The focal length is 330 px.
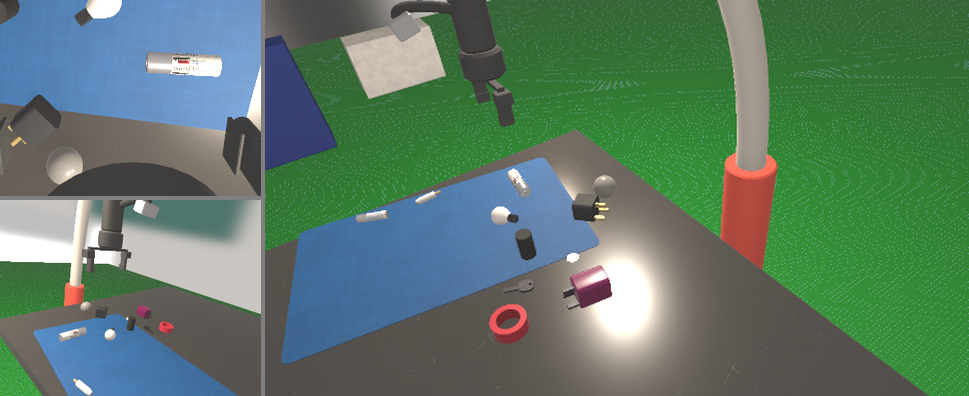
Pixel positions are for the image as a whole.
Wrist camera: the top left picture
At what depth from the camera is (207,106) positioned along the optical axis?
365mm

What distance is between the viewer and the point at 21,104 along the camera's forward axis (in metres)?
0.352

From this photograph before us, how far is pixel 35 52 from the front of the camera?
32.9 cm

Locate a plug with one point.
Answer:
(35, 122)

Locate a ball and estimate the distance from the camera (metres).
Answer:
(63, 164), 0.345 metres

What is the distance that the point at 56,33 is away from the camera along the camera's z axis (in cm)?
32.2

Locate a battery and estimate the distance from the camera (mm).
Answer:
[183,63], 322 mm

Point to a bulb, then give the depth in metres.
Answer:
(100, 4), 0.284 metres

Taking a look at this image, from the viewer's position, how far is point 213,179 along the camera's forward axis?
15.92 inches

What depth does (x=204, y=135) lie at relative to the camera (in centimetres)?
38.1

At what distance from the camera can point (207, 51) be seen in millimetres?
340
